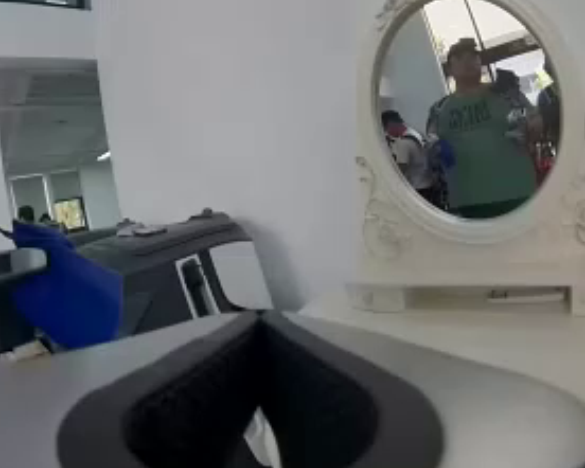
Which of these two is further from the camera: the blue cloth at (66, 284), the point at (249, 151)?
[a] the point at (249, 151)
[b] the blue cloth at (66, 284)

a

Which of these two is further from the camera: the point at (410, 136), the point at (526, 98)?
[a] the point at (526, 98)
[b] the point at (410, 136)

b

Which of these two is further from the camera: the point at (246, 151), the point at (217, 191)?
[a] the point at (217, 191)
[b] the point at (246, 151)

a

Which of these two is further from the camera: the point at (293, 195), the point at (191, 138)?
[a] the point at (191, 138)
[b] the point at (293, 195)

a

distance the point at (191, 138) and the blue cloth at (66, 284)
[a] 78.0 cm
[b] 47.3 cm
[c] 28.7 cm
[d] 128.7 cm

d

